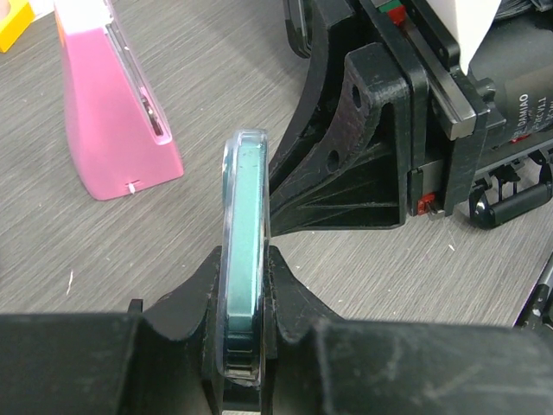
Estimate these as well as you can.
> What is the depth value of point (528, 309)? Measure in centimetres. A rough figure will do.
44 centimetres
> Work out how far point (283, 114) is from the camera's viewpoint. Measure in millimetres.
493 millimetres
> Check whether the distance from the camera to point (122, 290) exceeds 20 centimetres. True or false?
true
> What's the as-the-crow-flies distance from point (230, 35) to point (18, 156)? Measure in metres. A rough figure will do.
0.33 metres
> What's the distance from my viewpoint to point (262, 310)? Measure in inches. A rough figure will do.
4 inches
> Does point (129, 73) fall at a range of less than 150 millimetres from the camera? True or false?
false
